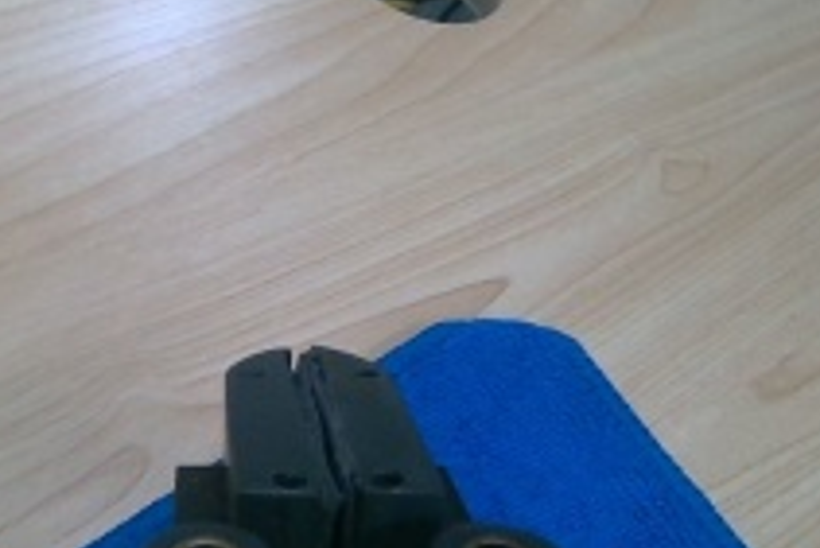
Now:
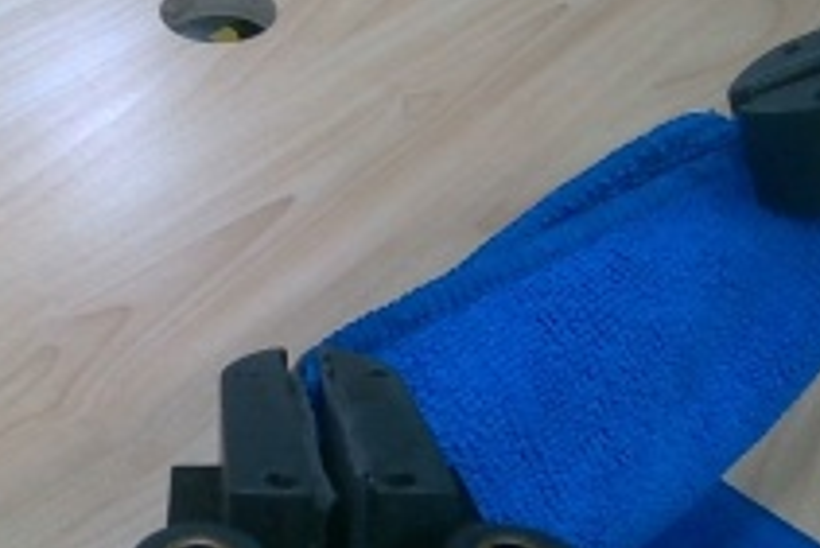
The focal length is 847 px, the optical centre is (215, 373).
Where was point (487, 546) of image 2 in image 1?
on the gripper
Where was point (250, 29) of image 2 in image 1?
[456, 7]
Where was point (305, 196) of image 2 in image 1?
[524, 282]
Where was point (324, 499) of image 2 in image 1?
on the gripper
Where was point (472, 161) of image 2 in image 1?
[751, 281]
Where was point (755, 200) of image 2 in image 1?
moved
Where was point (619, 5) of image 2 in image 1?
out of view
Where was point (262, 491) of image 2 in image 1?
on the gripper
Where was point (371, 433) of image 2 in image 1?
on the gripper
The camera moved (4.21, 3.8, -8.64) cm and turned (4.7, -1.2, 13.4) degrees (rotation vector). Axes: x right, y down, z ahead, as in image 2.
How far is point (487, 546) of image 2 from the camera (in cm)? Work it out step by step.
Same point in image 1: it moves with the camera, so can't triangulate
Estimated depth ≈ 7.0 cm
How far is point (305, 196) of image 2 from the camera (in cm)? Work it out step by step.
Same point in image 1: (524, 282)
Lens distortion: small
Corrected for the turn = (524, 282) rotated by (-4.7, 1.2, -13.4) degrees = (520, 280)
Disparity in x = 520 − 305 = 215 px
Pixels from centre = 520 − 215 = 305 px
Depth = (focal length × move right − pixels from centre × move ahead) ÷ disparity = (847 × 4.21 − 305 × (-8.64)) ÷ 215 = (3565.87 − (-2635.2)) ÷ 215 = 6201.07 ÷ 215 = 28.8 cm
